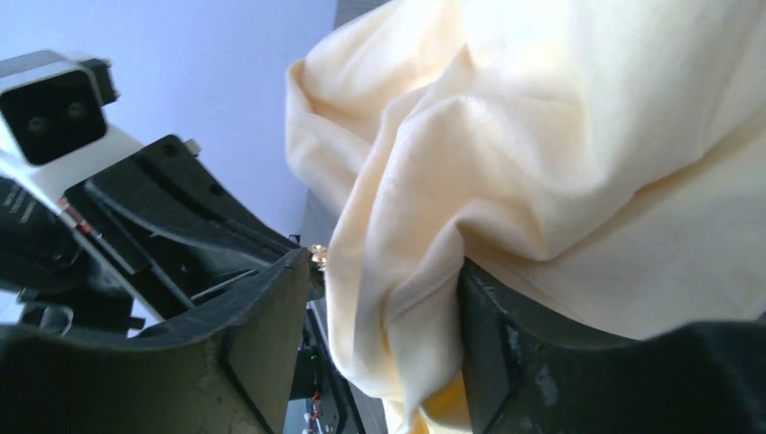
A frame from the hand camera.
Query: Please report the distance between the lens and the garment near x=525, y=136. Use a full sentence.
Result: The range from the camera to the garment is 124 mm.
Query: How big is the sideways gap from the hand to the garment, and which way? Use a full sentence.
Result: Relative to the jaws, the side-to-side position of the garment is 48 mm right.
